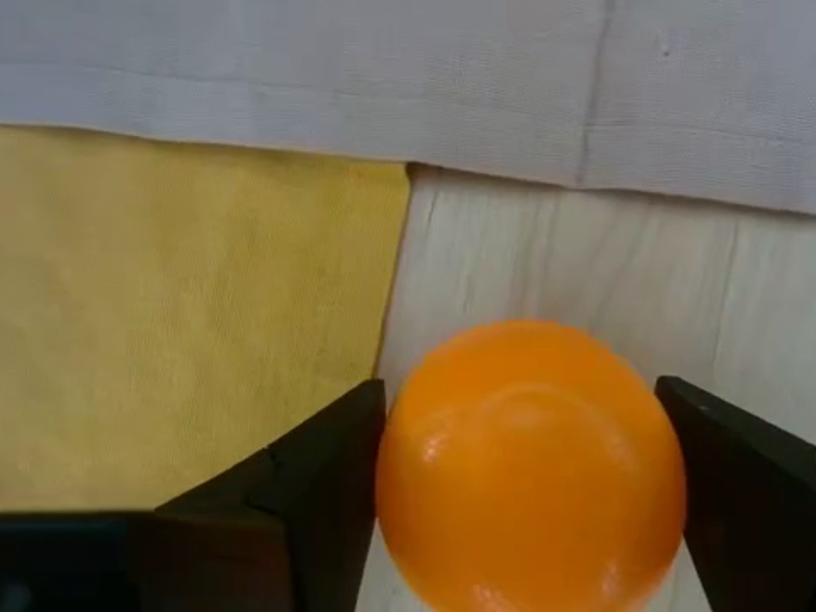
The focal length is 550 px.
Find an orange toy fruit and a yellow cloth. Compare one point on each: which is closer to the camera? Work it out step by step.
Orange toy fruit: pixel (532, 485), depth ≈ 8.1 cm
Yellow cloth: pixel (152, 277), depth ≈ 12.3 cm
Depths: 8.1 < 12.3
Closer: orange toy fruit
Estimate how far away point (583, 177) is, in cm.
11.9
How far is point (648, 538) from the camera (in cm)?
8.1
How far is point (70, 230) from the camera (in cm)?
12.4
